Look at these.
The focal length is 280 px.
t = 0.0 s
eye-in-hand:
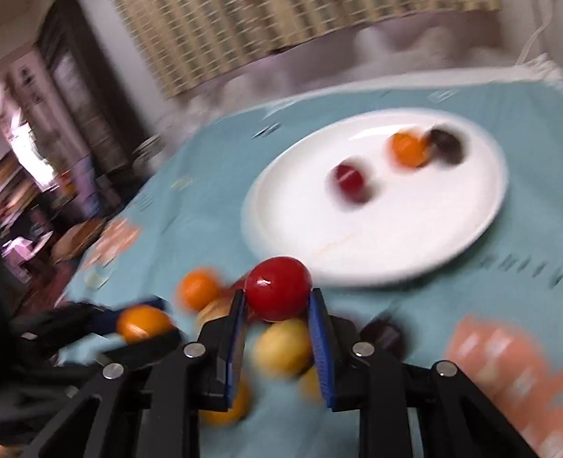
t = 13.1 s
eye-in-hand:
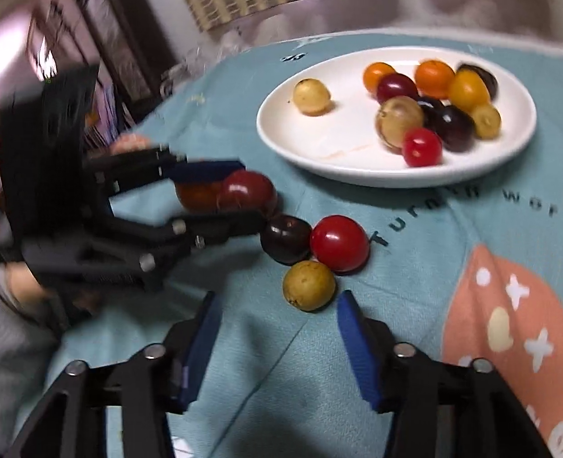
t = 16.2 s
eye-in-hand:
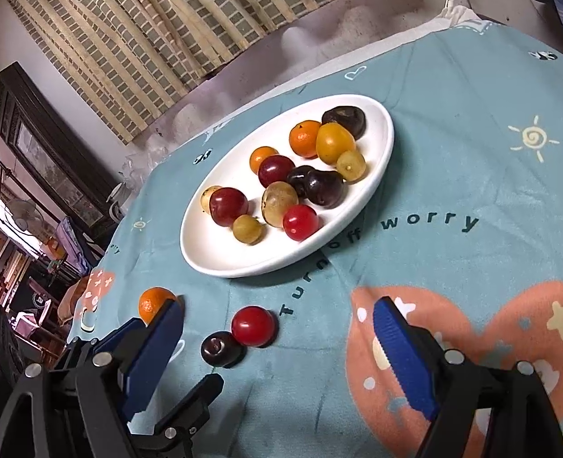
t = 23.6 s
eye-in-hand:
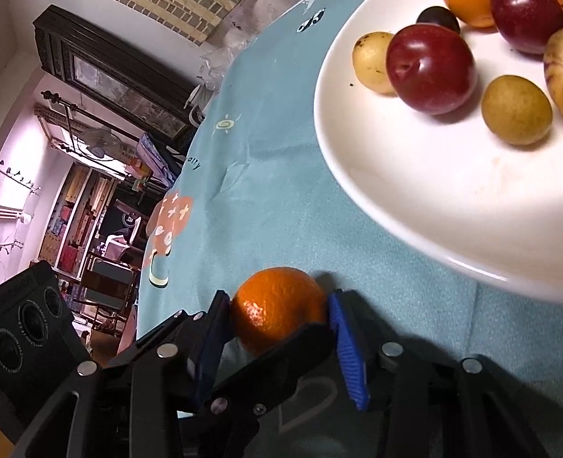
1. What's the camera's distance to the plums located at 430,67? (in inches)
3.3
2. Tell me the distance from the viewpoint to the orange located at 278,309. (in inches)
4.2
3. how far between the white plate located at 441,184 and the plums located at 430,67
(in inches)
1.9
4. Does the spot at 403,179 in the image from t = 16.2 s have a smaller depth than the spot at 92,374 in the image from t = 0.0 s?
No.
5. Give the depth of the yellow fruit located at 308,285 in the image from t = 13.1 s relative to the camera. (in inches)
5.0
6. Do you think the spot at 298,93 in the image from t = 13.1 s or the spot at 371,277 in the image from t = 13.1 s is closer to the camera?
spot at 371,277 in the image from t = 13.1 s
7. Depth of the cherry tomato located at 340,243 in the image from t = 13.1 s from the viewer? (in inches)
5.5
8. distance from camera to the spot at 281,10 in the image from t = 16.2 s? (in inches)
27.0
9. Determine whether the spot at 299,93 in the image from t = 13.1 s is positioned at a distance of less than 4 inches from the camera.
No.
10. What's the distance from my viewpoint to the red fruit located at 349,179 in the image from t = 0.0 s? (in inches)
9.8
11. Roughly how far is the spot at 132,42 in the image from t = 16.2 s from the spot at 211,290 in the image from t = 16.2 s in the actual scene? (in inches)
41.8
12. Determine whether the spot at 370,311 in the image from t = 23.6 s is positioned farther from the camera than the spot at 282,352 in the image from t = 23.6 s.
Yes.
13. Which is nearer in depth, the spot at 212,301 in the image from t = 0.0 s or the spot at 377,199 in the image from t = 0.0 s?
spot at 212,301 in the image from t = 0.0 s
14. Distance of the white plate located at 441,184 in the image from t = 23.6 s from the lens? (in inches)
3.8
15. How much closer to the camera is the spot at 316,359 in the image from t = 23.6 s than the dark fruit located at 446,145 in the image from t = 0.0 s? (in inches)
5.3
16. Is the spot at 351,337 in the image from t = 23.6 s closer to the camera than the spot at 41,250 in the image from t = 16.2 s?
Yes.
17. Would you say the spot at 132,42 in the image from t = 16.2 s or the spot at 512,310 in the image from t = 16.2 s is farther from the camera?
spot at 132,42 in the image from t = 16.2 s
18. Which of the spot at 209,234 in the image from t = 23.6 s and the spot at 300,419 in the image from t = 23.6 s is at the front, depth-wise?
spot at 300,419 in the image from t = 23.6 s
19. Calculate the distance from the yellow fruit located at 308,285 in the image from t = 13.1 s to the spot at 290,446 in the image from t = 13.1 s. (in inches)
3.0
